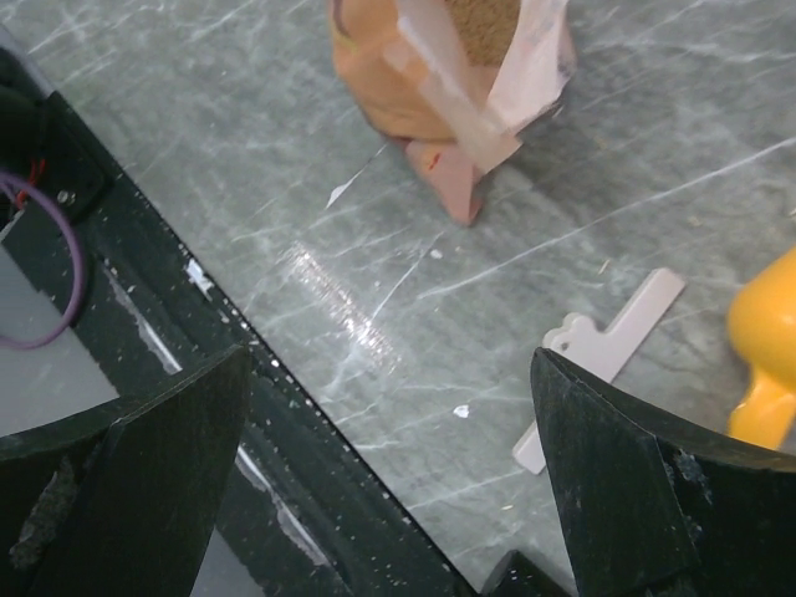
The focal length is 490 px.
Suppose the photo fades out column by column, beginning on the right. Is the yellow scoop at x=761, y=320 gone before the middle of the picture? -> yes
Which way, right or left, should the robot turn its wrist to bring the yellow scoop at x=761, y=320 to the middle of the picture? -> right
